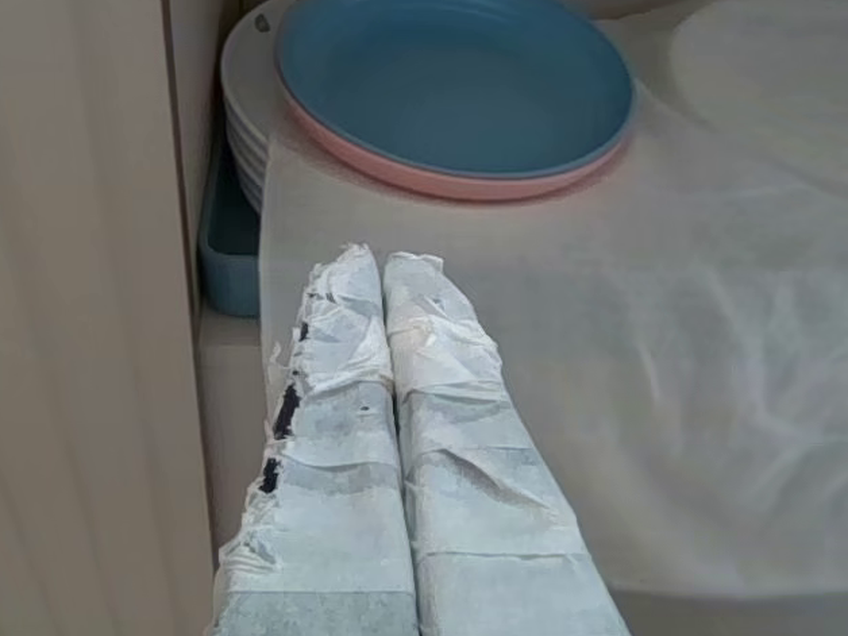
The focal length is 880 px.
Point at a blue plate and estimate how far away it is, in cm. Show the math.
Position in the image: (451, 70)
Edge pixels: (279, 38), (632, 105)
Size in the image = √((632 − 279)² + (105 − 38)²) = 359 px
Physical size ≈ 19.5 cm
Distance = focal length × physical size ÷ size in the image = 880 × 19.5 ÷ 359 = 47.8 cm
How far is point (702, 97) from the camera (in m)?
0.513
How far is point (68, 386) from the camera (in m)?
0.442
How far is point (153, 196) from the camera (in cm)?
35.8
